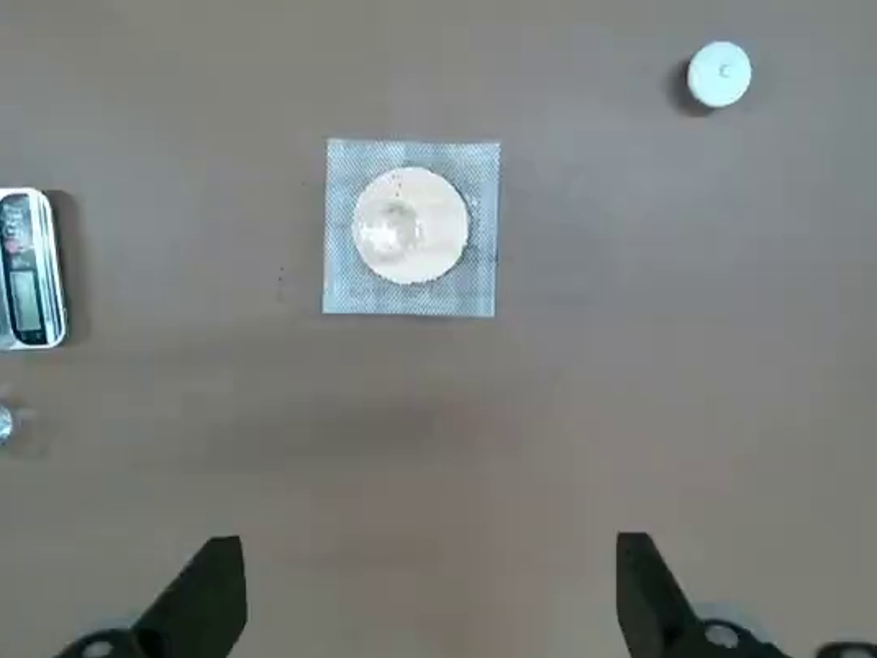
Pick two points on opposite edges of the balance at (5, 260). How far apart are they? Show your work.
Physical size ≈ 14.9 cm
Edge pixels: (5, 189), (5, 350)
Size in pixels = 350 - 189 = 161 px
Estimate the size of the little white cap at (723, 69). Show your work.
Physical size ≈ 5.3 cm
Edge pixels: (696, 98), (743, 50)
Size in pixels = √((743 - 696)² + (98 - 50)²) = 67 px
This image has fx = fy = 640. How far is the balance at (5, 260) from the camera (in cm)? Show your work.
Distance from the camera = focal length × physical size / size in pixels = 640 × 14.9 / 161 = 59.2 cm
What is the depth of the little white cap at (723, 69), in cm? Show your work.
Distance from the camera = focal length × physical size / size in pixels = 640 × 5.3 / 67 = 50.6 cm
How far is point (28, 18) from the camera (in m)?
0.578
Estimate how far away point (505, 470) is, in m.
0.609
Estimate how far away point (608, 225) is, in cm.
57.8
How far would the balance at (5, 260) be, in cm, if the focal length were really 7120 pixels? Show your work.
Distance from the camera = focal length × physical size / size in pixels = 7120 × 14.9 / 161 = 658.9 cm
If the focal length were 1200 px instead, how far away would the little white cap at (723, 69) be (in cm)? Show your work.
Distance from the camera = focal length × physical size / size in pixels = 1200 × 5.3 / 67 = 94.9 cm
